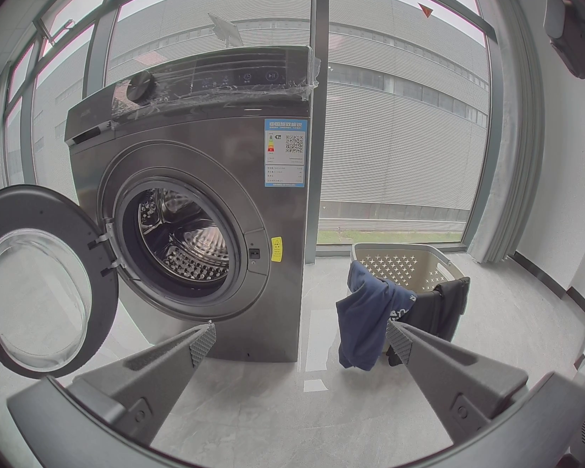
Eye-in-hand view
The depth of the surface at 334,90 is eighty-four centimetres.
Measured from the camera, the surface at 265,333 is forty-eight centimetres away.
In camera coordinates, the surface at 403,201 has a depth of one hundred fifteen centimetres.
